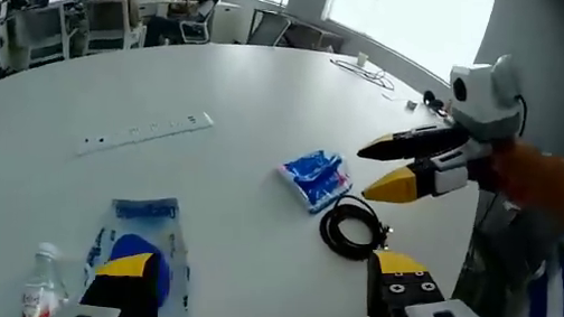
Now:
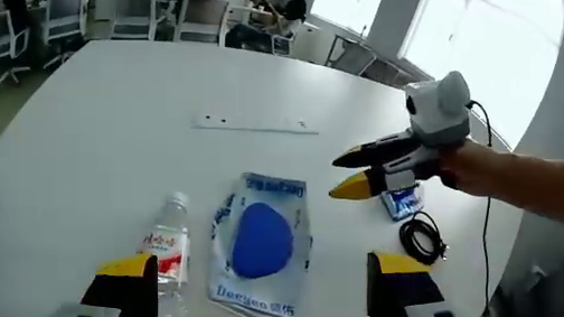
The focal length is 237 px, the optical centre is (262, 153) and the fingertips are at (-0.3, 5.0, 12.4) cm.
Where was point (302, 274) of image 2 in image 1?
[183, 313]
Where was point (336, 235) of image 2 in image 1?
[227, 254]
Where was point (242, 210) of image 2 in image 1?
[111, 246]
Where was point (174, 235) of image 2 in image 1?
[39, 292]
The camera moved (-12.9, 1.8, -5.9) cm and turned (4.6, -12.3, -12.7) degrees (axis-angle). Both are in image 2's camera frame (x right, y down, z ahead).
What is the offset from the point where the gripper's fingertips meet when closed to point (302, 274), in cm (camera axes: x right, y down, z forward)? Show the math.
In image 1: (183, 313)
Lens distortion: too large to triangulate
Depth by eye: about 27.0 cm
Right of the camera: about 5.1 cm
Down from the camera: about 15.5 cm
From the fingertips = (right, down, depth) - fingertips = (5.1, 15.5, 27.0) - (-0.3, 5.0, 12.4) = (5.4, 10.5, 14.6) cm
Between the fingers? no
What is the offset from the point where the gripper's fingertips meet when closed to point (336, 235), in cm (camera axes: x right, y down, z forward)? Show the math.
In image 1: (227, 254)
Lens distortion: too large to triangulate
Depth by eye: about 33.5 cm
Right of the camera: about 11.3 cm
Down from the camera: about 12.7 cm
From the fingertips = (right, down, depth) - fingertips = (11.3, 12.7, 33.5) - (-0.3, 5.0, 12.4) = (11.6, 7.7, 21.1) cm
Between the fingers? no
